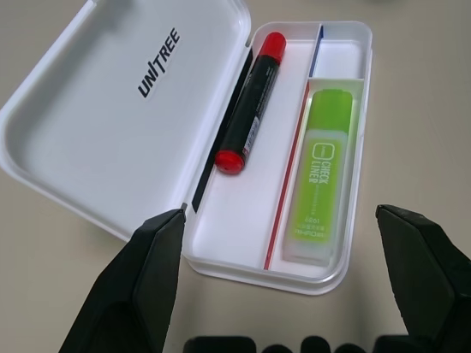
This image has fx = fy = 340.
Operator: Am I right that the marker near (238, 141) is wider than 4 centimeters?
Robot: no
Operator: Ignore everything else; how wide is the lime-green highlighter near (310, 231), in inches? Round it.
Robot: 1 inch
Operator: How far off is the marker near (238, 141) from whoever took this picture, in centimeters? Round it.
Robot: 20 centimeters
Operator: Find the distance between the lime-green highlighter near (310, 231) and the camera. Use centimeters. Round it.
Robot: 17 centimeters
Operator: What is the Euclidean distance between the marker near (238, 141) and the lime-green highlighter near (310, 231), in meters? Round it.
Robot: 0.07 meters
